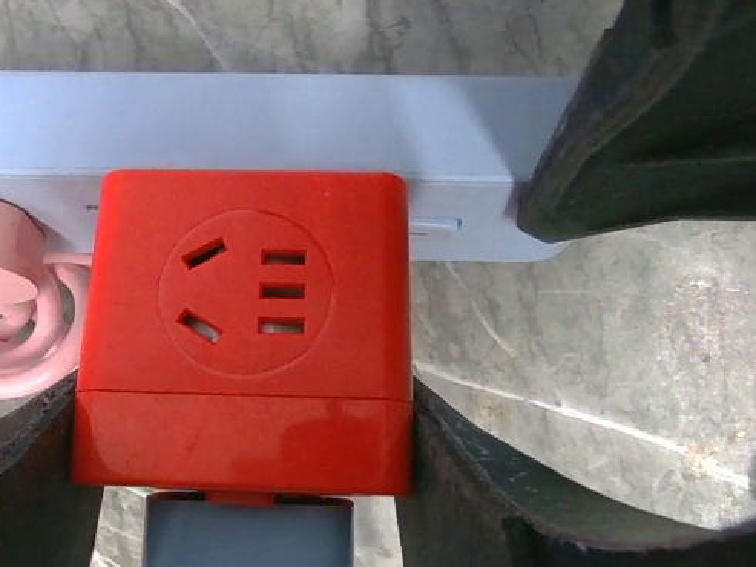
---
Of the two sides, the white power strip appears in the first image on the left.
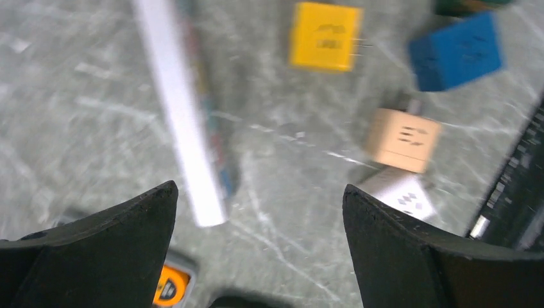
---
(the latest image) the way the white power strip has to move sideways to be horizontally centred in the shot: left.
